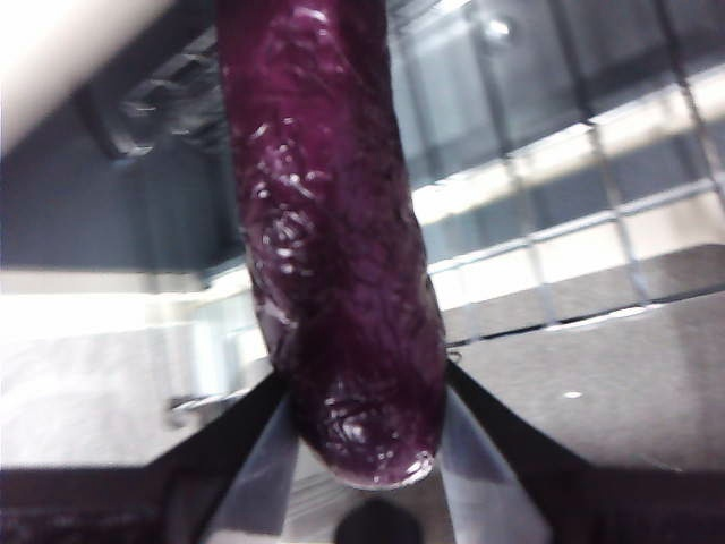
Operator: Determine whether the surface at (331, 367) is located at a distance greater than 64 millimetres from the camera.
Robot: yes
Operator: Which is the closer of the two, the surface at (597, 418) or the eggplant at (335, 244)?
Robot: the eggplant at (335, 244)
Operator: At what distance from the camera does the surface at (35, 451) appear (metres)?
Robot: 0.471 metres
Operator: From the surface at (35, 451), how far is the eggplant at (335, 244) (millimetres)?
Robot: 514 millimetres
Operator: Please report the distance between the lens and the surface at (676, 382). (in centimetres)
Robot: 19.1 centimetres
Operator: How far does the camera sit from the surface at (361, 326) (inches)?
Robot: 3.8 inches
